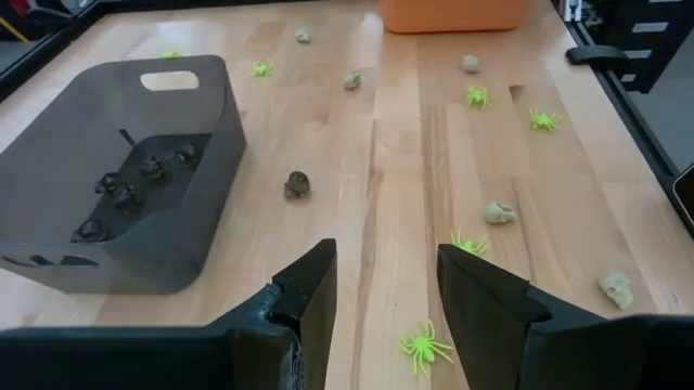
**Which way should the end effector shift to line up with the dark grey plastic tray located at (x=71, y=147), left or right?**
For the dark grey plastic tray located at (x=71, y=147), it's left.

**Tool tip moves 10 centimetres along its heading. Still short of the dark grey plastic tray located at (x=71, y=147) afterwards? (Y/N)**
Y

